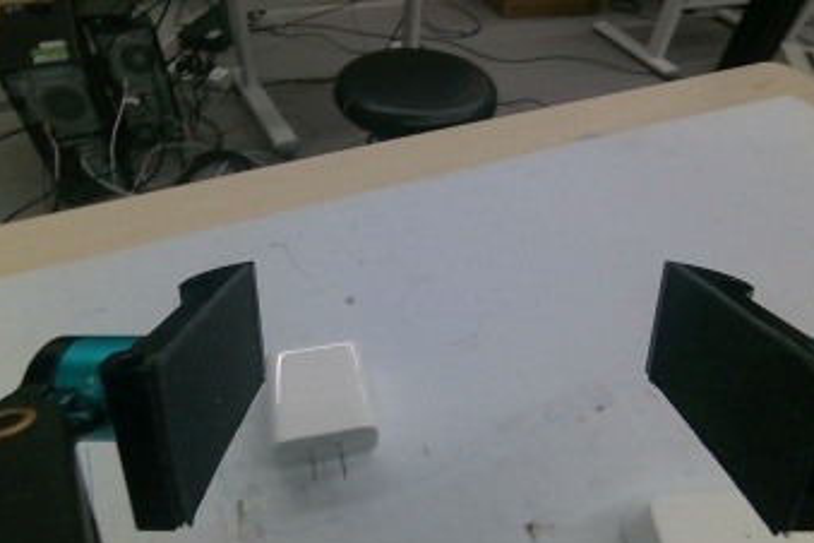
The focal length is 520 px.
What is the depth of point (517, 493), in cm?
23.8
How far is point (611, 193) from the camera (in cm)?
39.7
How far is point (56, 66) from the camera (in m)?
1.12
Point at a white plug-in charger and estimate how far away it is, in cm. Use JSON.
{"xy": [322, 395], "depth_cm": 23.8}
